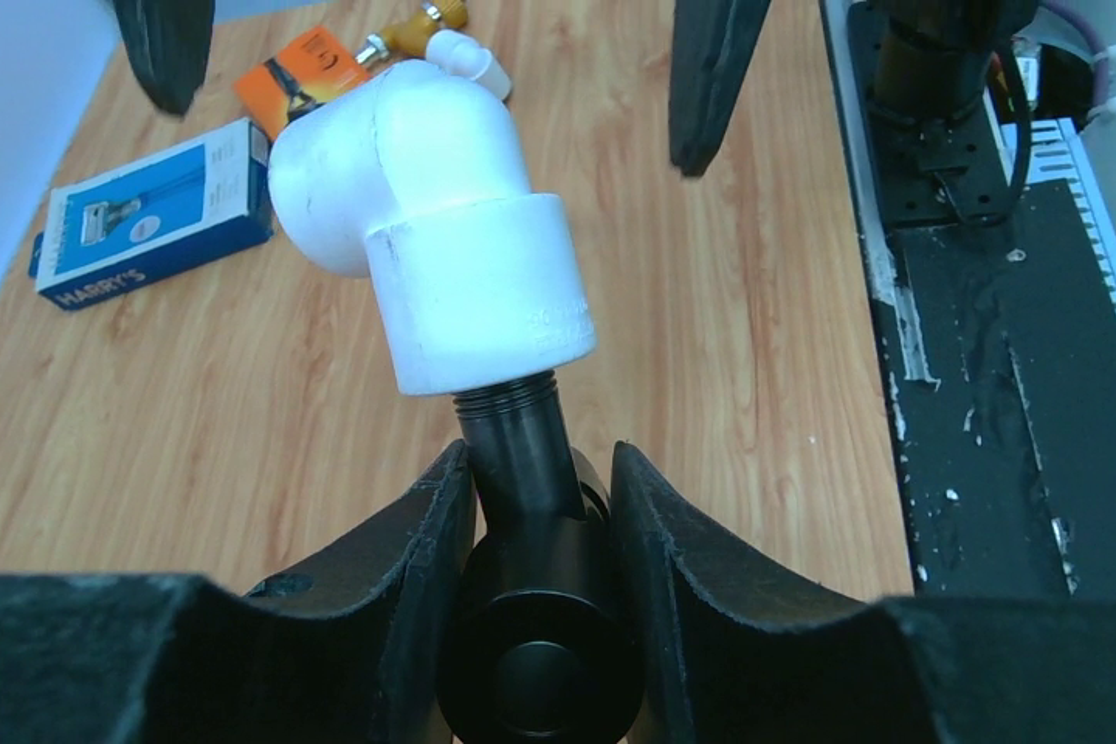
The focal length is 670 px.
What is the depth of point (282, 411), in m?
0.460
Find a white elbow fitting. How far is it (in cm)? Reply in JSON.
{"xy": [408, 205], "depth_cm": 10.6}
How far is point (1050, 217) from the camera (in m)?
0.387
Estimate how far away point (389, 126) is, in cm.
10.5
